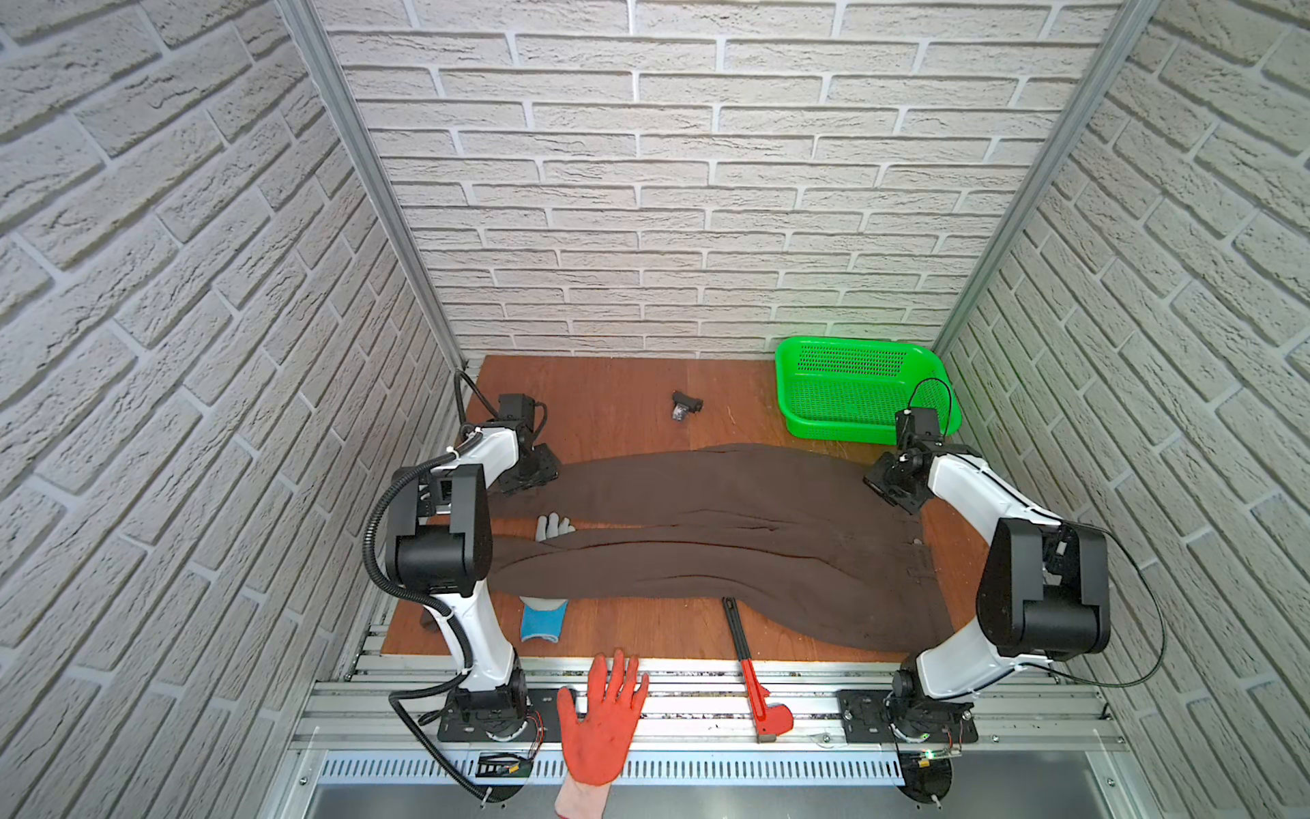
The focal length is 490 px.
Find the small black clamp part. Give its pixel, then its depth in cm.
(682, 405), 114.1 cm
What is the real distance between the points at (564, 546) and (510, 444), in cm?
29.1
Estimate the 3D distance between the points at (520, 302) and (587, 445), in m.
0.371
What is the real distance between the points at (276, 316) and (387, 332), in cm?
28.6
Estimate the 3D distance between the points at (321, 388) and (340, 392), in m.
0.045
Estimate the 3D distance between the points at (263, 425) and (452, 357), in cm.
59.0
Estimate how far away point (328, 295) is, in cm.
79.4
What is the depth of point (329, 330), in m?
0.795
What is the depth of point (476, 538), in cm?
52.0
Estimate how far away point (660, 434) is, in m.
1.112
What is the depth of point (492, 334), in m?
1.221
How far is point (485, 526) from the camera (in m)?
0.539
